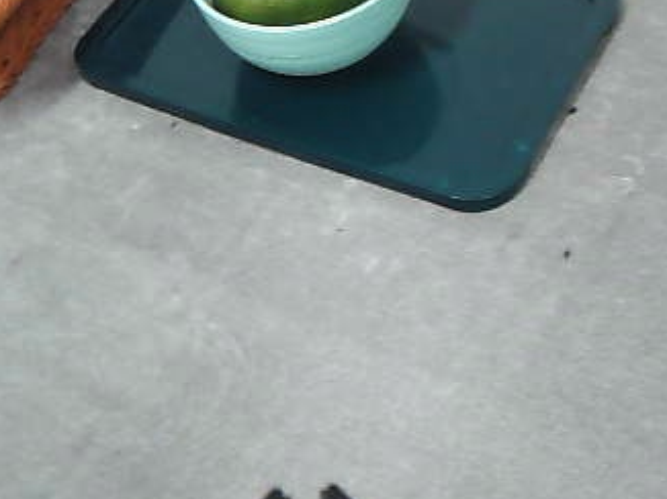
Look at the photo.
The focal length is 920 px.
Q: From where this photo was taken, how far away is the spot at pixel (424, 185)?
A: 0.44 m
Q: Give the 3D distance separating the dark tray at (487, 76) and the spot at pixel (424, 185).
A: 0.08 m
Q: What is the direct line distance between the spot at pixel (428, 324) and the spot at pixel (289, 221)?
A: 0.09 m
